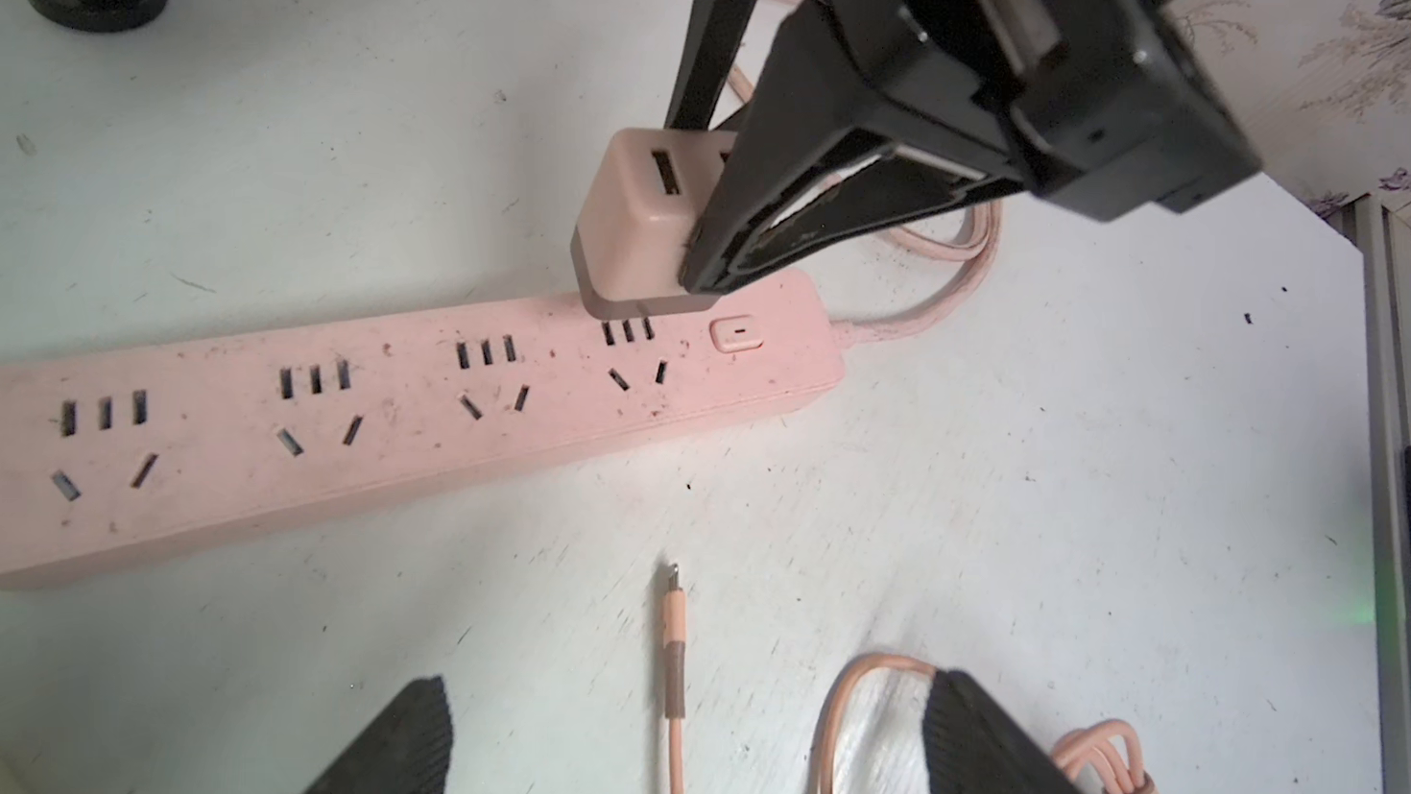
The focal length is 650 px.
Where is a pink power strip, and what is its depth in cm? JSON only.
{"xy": [110, 460], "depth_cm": 14.4}
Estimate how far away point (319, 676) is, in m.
0.16
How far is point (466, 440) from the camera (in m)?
0.17
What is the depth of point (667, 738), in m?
0.18
